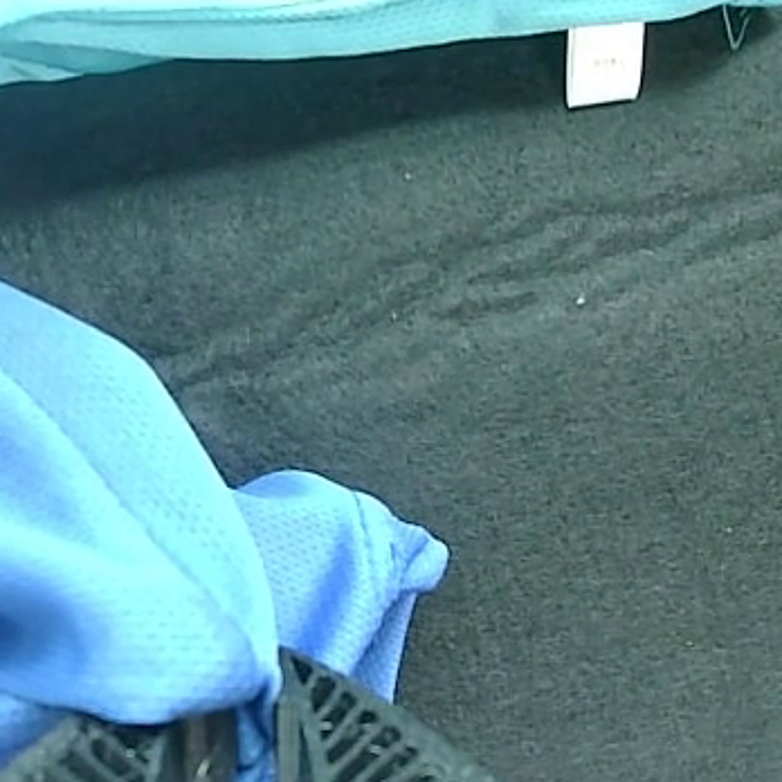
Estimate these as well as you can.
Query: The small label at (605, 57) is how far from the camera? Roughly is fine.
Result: 19 centimeters
